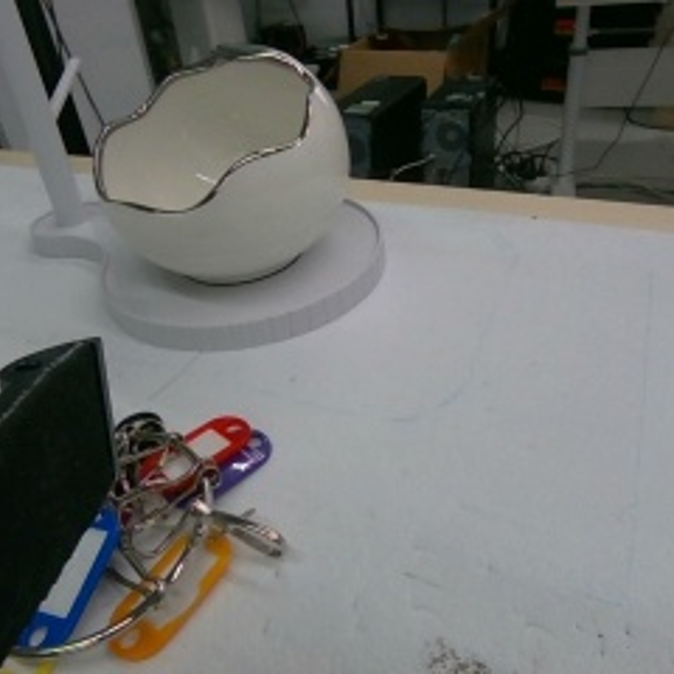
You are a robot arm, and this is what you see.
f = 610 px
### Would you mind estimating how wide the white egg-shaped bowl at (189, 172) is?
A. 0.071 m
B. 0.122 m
B. 0.122 m

